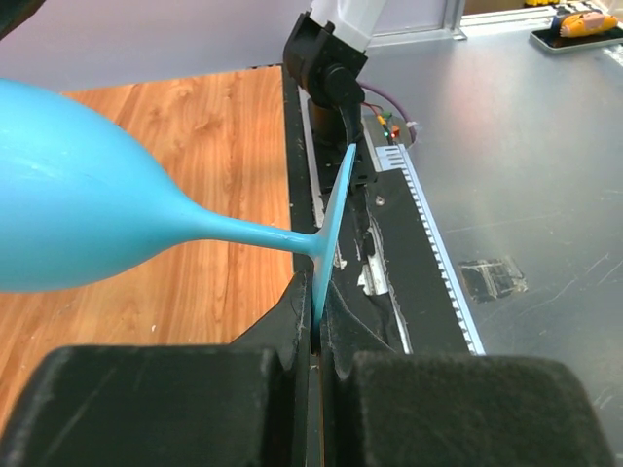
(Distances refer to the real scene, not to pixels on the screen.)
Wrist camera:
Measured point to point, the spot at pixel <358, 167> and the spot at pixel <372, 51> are 325 millimetres apart.
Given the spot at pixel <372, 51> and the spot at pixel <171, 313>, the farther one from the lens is the spot at pixel <372, 51>.
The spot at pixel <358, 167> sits 468 millimetres from the camera.
